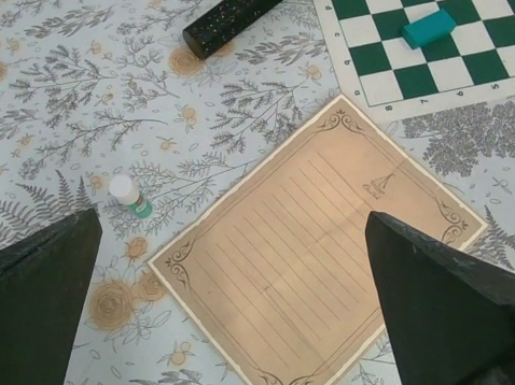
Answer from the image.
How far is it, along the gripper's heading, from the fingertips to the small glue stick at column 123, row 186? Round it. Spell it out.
fourteen centimetres
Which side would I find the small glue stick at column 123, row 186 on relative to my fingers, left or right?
left
